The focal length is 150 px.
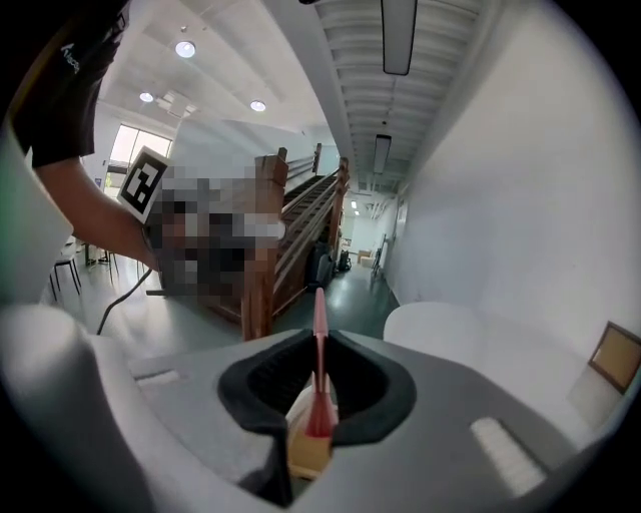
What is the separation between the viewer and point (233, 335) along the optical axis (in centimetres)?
115.4

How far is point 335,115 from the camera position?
1.648m

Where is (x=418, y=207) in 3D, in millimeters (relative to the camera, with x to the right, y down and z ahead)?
(1490, -706, 1999)

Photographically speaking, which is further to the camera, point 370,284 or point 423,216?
point 370,284

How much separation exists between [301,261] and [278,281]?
1.771 ft

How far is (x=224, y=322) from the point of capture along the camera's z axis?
128.0 centimetres

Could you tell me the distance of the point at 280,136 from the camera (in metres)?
3.123

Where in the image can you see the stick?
[317, 311]

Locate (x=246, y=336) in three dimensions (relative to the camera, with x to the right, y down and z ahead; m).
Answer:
(-0.561, 0.630, 1.019)

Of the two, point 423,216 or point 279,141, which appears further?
point 279,141

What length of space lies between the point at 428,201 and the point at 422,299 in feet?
3.943

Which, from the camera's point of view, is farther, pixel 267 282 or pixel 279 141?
pixel 279 141

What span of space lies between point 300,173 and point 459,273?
15.344 ft

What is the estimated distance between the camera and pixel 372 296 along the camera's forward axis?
8.506 feet

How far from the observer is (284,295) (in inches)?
64.13

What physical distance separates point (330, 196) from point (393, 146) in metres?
1.581

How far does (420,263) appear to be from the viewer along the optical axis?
1.626m

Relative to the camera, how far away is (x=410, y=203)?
8.213ft
